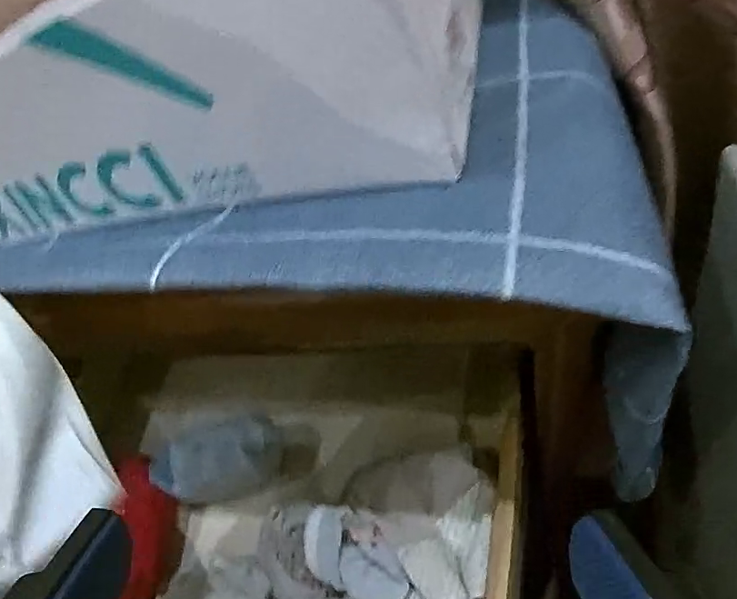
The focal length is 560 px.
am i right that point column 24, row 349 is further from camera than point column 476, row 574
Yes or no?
no
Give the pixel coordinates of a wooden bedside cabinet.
column 562, row 375
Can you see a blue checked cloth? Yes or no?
yes
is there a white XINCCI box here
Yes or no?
yes
